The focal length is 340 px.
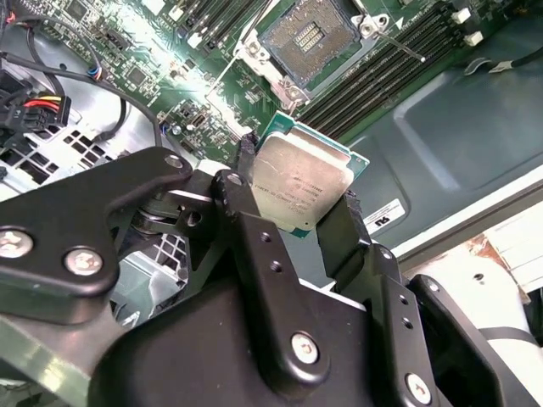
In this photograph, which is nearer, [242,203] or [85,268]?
[85,268]

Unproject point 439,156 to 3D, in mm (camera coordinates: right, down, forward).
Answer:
(109, -29, 215)

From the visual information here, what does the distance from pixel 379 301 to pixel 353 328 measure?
0.013m

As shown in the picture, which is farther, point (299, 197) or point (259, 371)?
point (299, 197)

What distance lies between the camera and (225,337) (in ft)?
0.211

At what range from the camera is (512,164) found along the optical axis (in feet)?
0.566

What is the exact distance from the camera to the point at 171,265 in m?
0.301

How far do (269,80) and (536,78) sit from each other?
0.566 ft

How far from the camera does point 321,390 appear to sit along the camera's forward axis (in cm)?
6.4

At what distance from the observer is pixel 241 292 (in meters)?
0.076

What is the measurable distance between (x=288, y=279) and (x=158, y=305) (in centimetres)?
26.2

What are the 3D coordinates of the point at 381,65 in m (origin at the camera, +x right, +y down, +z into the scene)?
(0.087, -0.107, 0.262)

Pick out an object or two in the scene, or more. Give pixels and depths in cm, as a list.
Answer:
- small square silver-grey cpu (299, 181): 14.5 cm

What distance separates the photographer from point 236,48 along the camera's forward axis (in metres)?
0.257

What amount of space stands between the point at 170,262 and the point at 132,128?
0.130 meters

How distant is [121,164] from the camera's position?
0.302 ft

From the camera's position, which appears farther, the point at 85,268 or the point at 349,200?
the point at 349,200

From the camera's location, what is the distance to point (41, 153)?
26.3cm
